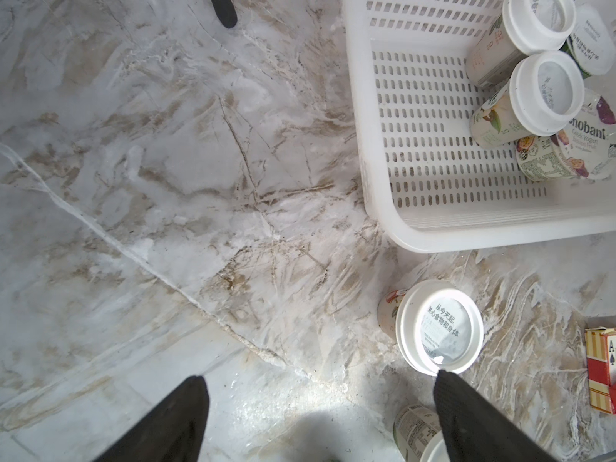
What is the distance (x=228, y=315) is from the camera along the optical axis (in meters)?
0.24

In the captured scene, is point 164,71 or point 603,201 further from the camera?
point 603,201

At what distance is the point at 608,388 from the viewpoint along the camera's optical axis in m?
0.28

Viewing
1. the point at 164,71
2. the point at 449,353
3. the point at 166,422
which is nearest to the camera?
the point at 166,422

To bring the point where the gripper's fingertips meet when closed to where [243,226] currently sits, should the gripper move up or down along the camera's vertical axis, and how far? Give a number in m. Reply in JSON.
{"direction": "up", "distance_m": 0.057}

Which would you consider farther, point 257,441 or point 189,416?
point 257,441

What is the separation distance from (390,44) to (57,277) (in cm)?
38.0

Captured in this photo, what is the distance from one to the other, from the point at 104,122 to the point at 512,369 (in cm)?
48.5

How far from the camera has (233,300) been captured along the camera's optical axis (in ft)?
0.79

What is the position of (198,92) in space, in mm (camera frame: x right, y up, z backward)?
(-103, 123, -257)

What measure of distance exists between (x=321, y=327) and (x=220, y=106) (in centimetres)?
22.4

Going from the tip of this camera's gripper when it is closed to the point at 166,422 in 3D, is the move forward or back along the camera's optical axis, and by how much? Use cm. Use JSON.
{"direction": "back", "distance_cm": 2.1}

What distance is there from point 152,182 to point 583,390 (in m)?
0.54

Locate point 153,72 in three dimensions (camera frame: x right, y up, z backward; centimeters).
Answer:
(-14.2, 13.6, -25.2)

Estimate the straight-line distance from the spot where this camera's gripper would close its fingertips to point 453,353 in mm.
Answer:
161

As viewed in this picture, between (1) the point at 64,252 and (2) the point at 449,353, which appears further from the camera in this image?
(1) the point at 64,252

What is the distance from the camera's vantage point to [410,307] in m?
0.20

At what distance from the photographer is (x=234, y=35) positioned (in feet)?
0.88

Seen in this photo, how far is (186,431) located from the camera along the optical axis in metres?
0.08

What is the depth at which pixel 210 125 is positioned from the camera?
0.26 meters

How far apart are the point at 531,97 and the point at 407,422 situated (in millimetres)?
301

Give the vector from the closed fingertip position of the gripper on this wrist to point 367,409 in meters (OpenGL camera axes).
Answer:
(0.055, -0.115, -0.159)

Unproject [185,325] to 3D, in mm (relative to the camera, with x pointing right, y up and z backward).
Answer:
(-107, -79, -233)

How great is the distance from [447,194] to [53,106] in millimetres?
382

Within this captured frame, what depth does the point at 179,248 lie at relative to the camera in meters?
0.24

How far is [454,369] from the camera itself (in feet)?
0.64

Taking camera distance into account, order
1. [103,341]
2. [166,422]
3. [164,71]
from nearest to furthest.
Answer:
[166,422], [103,341], [164,71]
